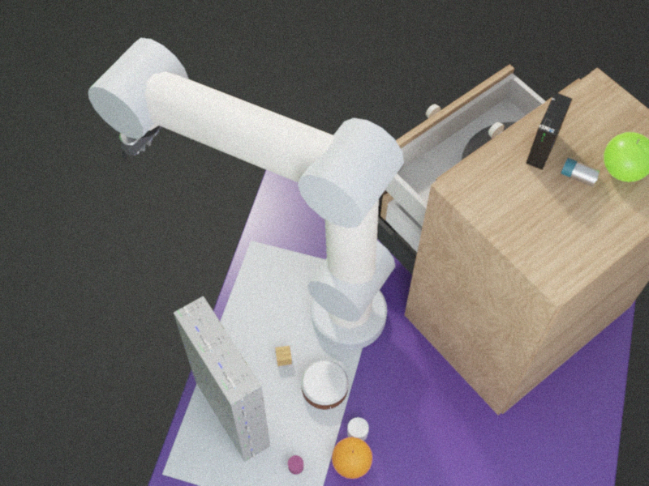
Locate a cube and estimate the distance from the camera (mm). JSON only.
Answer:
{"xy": [283, 355], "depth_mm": 1629}

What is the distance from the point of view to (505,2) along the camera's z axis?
303.3 cm

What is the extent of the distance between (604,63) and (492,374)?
171.4cm

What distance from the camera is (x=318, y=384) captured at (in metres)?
1.595

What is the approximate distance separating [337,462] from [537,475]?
13.86 inches

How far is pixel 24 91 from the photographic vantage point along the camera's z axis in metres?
2.822

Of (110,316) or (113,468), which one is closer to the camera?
(113,468)

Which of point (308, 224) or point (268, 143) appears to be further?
point (308, 224)

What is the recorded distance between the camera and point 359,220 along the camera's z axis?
126.2cm

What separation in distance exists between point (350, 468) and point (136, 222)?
1310mm

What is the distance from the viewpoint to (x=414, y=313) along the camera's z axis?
1.653 meters

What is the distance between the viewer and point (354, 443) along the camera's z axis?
4.973 feet

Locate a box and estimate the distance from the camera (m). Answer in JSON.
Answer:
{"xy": [224, 378], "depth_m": 1.321}

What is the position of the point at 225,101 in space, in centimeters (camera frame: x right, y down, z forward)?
(-14.9, -21.2, 133.6)

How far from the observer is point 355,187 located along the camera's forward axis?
1.230m

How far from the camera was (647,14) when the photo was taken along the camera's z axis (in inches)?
118.45

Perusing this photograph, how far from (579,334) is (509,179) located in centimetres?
36.9

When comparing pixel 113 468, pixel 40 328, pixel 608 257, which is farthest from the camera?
pixel 40 328

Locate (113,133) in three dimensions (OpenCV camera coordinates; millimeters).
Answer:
(-647, -338, 2743)
